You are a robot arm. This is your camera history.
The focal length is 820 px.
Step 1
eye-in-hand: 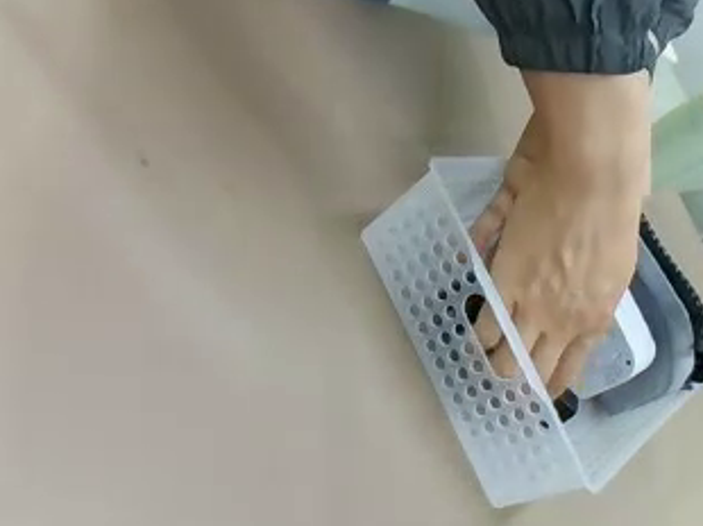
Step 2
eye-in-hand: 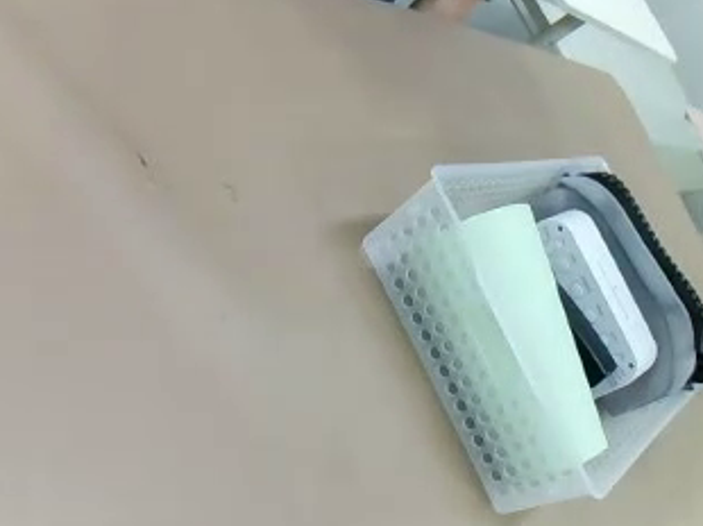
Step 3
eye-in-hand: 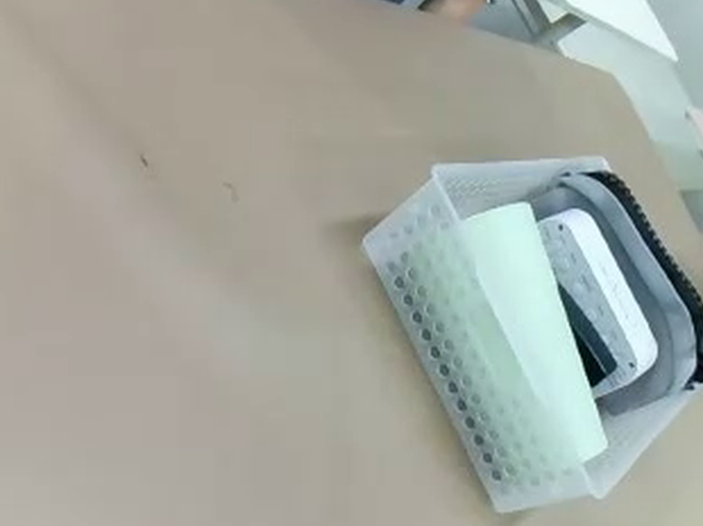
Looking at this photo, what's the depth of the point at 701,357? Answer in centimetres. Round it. 60 cm.
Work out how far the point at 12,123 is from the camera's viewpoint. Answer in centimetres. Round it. 37 cm.
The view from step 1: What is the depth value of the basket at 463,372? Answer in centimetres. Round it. 48 cm.
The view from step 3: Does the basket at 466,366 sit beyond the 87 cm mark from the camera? No.
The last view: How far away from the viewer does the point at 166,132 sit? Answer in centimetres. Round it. 44 cm.
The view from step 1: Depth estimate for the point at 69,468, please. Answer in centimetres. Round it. 31 cm.
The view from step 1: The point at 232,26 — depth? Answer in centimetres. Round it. 53 cm.
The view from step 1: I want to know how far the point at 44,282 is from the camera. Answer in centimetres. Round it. 34 cm.
